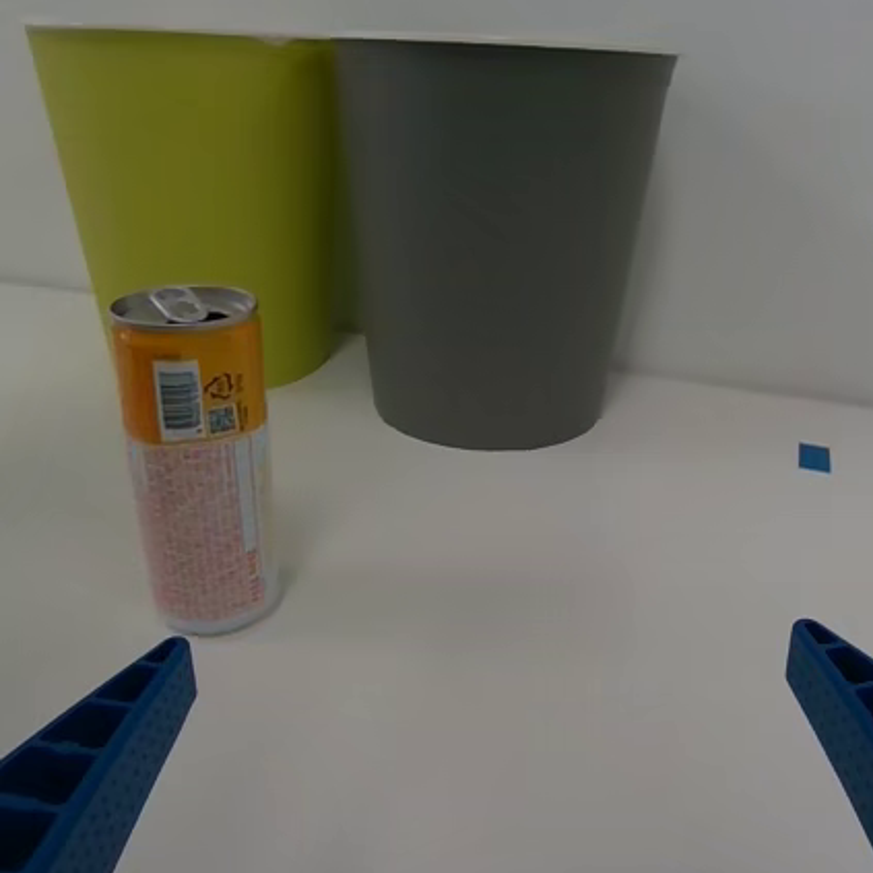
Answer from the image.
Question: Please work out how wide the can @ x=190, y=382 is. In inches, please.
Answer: 2.0 in

